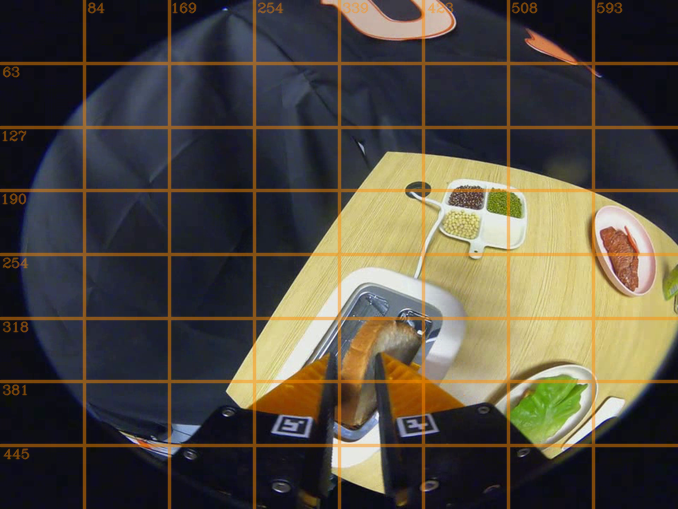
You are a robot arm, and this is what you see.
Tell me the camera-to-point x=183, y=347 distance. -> 59.4 cm
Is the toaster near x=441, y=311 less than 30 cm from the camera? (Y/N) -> Y
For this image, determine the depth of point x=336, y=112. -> 65.3 cm
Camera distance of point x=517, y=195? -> 31.6 cm
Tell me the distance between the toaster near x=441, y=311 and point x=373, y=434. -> 12.0 cm
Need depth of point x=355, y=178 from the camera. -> 84.7 cm
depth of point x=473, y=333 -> 25.4 cm
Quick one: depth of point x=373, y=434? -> 11.7 cm
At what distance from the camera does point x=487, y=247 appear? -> 31.2 cm
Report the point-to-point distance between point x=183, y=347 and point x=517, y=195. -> 102.3 cm
